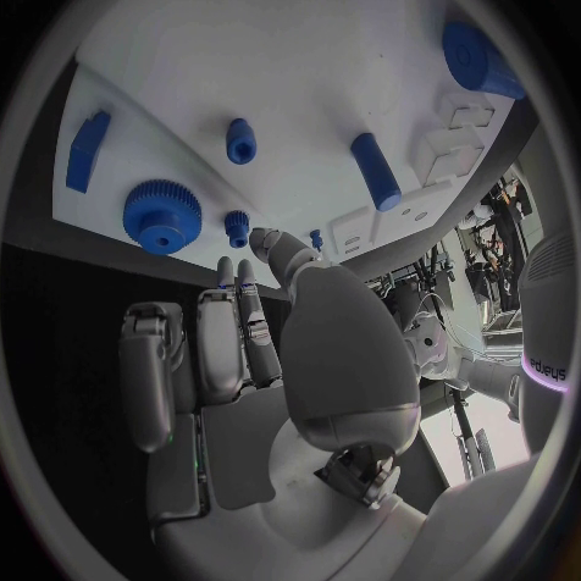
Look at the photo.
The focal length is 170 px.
Input: What's the range from the camera to the gear seen at (x=162, y=216)?
[A] 380 millimetres
[B] 39 millimetres
[C] 177 millimetres
[D] 83 millimetres
Output: D
Input: Pick the nearer of the point at (x=219, y=189) and the point at (x=350, y=241).
[A] the point at (x=219, y=189)
[B] the point at (x=350, y=241)
Output: A
Input: Is the point at (x=405, y=194) at a shallower depth than the point at (x=327, y=160)?
[A] Yes
[B] No
Output: B
